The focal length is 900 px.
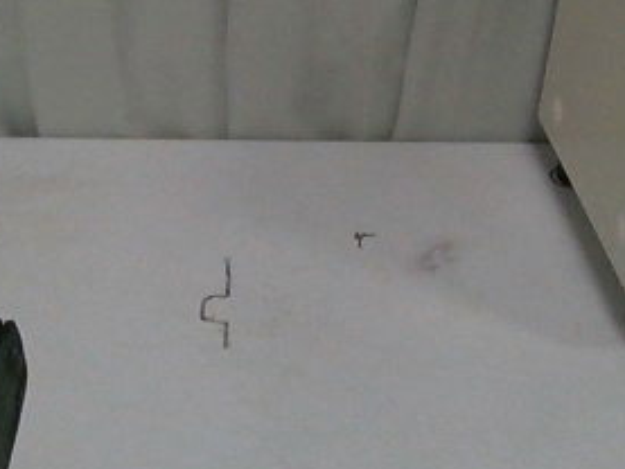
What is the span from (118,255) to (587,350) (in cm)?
26.2

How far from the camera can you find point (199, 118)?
60.6cm

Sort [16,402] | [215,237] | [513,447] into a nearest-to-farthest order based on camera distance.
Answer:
[16,402]
[513,447]
[215,237]

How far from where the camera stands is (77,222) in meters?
0.547

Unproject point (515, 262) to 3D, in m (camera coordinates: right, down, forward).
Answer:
(0.117, 0.015, 0.530)

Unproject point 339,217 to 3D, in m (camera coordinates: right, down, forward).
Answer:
(0.017, -0.011, 0.560)

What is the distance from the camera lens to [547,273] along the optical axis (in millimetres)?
523

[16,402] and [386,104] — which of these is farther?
[386,104]

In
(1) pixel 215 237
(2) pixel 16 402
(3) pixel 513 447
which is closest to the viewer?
(2) pixel 16 402

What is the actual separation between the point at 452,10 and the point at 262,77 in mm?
129

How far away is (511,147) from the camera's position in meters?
0.629

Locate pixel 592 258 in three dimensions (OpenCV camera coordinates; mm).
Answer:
(164, 13, 536)

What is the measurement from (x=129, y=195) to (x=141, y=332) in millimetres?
125

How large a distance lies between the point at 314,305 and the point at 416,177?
143mm

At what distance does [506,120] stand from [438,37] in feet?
0.276

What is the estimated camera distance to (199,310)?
489 millimetres

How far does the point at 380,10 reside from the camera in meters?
0.554

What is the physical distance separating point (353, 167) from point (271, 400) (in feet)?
0.689

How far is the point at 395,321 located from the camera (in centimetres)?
48.8

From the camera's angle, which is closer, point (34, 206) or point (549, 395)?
point (549, 395)

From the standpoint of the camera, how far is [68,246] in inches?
20.74

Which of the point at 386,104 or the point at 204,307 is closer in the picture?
the point at 204,307

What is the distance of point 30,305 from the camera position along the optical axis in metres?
0.488
